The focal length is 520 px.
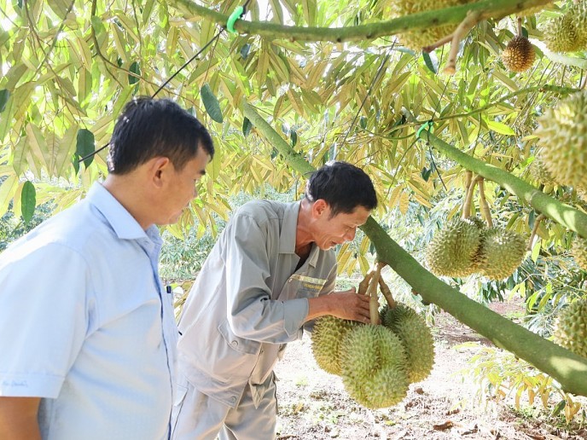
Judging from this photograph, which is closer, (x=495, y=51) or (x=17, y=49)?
(x=17, y=49)

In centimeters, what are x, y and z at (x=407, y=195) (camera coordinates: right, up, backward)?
(60, 13, -277)

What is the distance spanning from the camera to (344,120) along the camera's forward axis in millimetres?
2629

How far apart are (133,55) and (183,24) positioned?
20cm

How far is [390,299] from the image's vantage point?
1.64 metres

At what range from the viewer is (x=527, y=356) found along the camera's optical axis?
0.89 meters

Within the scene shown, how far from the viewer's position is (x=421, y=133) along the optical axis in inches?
66.3

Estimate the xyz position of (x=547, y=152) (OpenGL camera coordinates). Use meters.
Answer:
(0.41, 0.11, -0.84)

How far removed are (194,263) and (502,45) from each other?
7.47 m

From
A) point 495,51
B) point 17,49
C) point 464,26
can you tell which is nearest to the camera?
point 464,26

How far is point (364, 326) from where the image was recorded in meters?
1.53

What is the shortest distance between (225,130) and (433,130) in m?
0.93

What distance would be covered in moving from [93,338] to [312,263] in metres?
1.06

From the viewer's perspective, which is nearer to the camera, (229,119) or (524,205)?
(524,205)

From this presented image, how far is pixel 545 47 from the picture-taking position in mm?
1547

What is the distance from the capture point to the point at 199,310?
6.56 ft

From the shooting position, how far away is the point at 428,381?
4.07 metres

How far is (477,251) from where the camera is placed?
1.68m

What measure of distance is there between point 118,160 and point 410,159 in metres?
1.66

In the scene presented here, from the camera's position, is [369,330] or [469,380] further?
[469,380]

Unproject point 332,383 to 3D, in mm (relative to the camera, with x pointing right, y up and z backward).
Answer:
(301, -1268, -4034)

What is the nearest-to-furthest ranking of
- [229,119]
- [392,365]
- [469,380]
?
[392,365] → [229,119] → [469,380]

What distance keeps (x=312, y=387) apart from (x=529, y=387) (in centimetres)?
166
